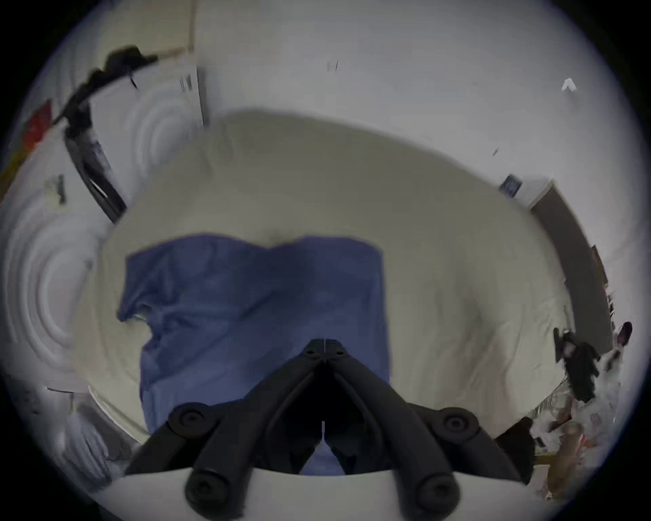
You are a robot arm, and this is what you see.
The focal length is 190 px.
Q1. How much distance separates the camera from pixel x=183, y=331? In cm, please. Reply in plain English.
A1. Measured from the camera, pixel x=183, y=331 is 22.1 centimetres away.

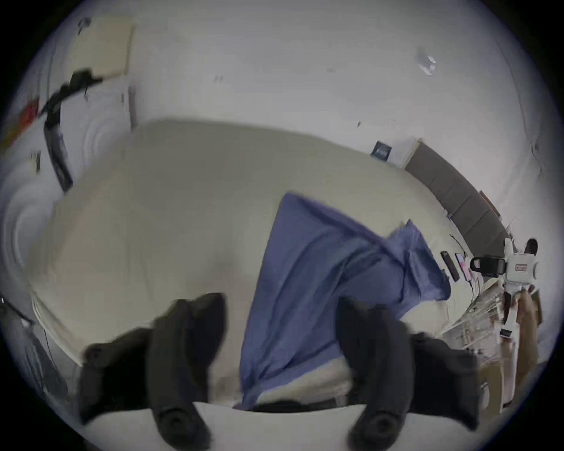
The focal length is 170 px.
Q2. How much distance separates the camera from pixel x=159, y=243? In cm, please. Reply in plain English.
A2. Measured from the camera, pixel x=159, y=243 is 28.0 centimetres away.

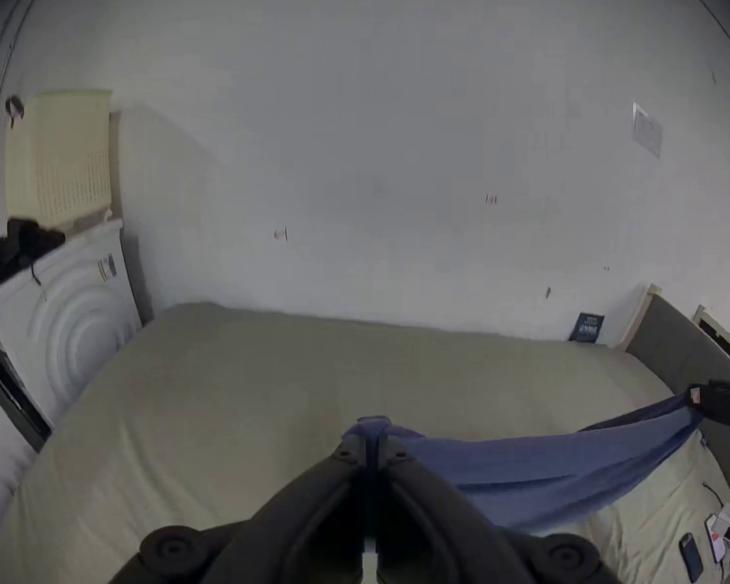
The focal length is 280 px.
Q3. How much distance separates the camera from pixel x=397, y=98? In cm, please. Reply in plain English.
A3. Measured from the camera, pixel x=397, y=98 is 68.0 centimetres away.

